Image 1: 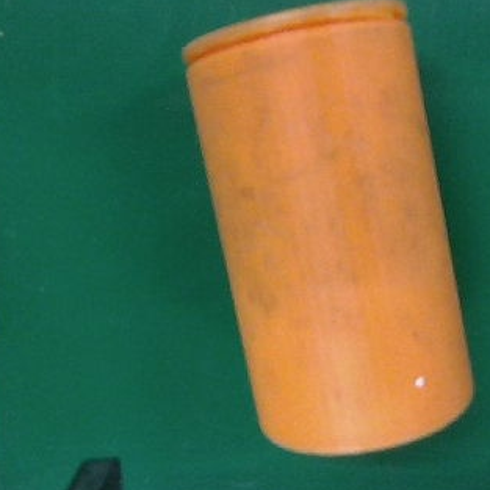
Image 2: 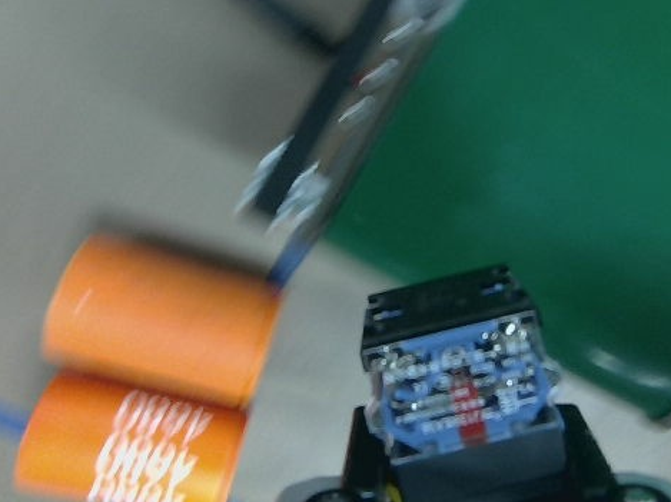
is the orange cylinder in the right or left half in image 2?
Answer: left
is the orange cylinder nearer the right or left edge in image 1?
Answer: right
